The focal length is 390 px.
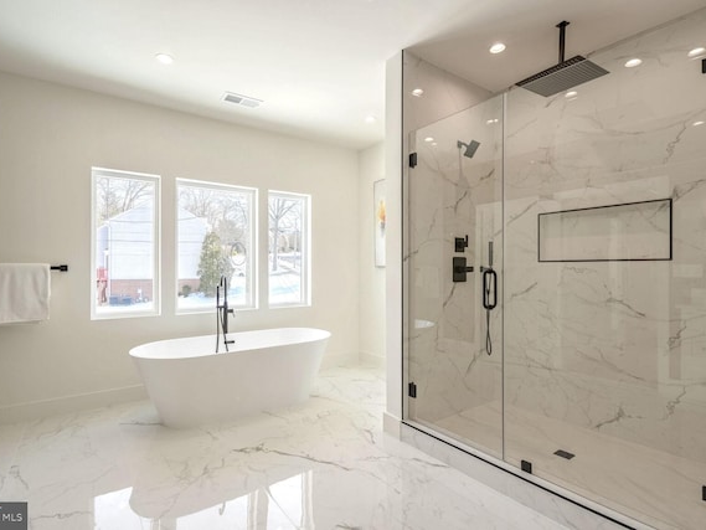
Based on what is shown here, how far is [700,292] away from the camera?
6.14 feet

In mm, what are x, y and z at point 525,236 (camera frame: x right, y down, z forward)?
(1192, -197, 2771)

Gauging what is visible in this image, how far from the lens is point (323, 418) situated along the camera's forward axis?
3155mm

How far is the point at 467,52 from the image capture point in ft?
9.43

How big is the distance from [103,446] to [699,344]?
11.5 ft

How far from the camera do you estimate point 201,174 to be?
152 inches

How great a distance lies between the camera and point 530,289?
2733 millimetres

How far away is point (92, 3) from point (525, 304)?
326 cm

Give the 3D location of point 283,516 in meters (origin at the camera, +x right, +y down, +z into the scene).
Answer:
(-0.35, 1.25, 1.94)

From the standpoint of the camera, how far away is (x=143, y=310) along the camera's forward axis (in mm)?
3624

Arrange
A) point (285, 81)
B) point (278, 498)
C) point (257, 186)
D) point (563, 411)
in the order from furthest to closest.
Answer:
point (257, 186) → point (285, 81) → point (563, 411) → point (278, 498)

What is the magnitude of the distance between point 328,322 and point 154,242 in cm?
213

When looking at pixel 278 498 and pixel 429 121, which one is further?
pixel 429 121

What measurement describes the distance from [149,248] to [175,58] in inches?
67.1

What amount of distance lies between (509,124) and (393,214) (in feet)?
3.24

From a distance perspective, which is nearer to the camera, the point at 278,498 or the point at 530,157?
the point at 278,498

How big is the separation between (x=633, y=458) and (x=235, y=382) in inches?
104

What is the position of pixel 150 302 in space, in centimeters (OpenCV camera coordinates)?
(-192, 35, 366)

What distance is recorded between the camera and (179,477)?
226cm

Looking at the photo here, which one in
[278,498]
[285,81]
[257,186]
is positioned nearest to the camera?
[278,498]

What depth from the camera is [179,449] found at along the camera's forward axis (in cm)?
258

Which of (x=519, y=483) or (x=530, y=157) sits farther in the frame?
(x=530, y=157)

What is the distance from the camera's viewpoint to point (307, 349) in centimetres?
342
